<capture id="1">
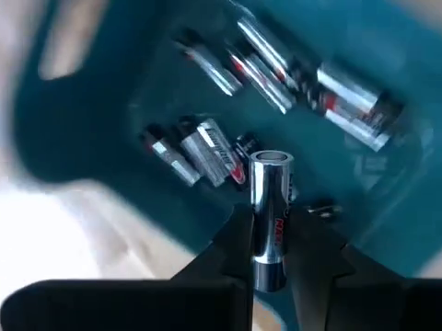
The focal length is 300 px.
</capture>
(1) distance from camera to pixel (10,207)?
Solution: 26.2 centimetres
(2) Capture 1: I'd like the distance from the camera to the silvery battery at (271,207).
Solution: 9.0 centimetres
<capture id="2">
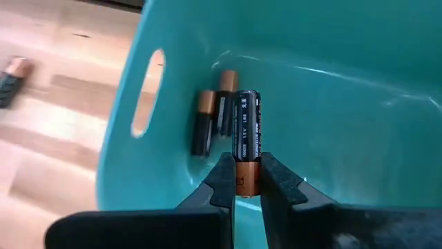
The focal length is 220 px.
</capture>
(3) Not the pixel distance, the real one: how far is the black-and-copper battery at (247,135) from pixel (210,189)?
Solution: 4.0 centimetres
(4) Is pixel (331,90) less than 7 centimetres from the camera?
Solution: No
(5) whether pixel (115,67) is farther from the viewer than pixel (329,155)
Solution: Yes
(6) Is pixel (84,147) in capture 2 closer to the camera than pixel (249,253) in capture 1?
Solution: No
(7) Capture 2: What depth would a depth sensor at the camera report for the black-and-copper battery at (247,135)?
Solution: 10.3 centimetres
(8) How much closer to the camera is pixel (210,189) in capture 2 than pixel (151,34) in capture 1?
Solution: 10.2 centimetres
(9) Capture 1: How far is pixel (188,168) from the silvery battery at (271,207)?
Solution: 10.9 centimetres
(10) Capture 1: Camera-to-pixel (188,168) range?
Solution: 19.2 centimetres
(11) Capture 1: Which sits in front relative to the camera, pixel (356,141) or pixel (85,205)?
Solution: Pixel (356,141)
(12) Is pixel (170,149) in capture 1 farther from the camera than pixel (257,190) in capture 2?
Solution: Yes
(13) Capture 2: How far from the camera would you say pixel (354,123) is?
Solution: 16.0 centimetres
